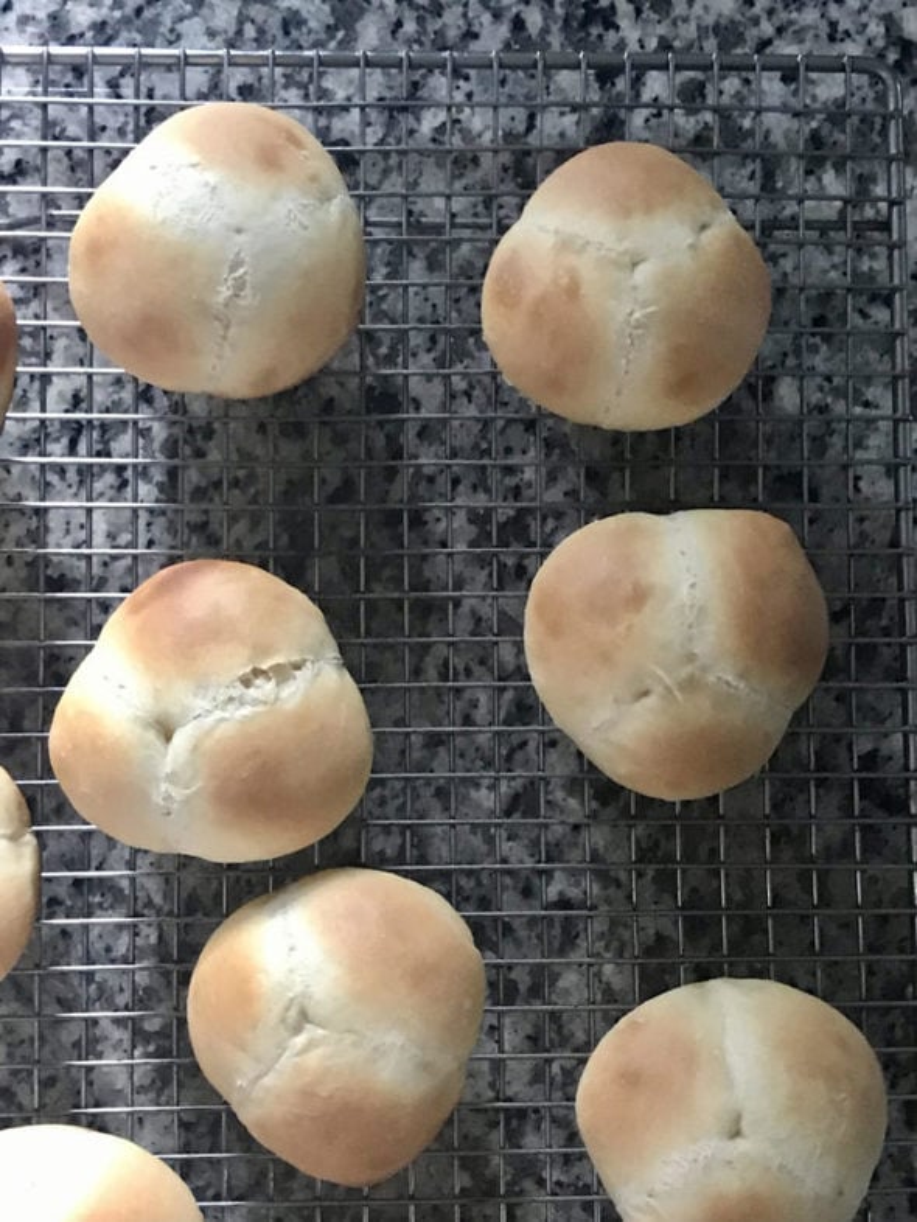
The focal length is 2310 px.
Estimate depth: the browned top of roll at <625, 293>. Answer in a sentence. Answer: Judging by eye, the browned top of roll at <625, 293> is 20.2 in from the camera.
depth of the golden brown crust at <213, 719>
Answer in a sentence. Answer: The camera is separated from the golden brown crust at <213, 719> by 19.9 in.
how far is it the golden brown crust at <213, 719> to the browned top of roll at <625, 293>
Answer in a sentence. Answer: As the crow flies, the golden brown crust at <213, 719> to the browned top of roll at <625, 293> is 5.2 in.
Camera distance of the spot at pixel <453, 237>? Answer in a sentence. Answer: From the viewpoint of this photo, the spot at pixel <453, 237> is 21.7 in away.
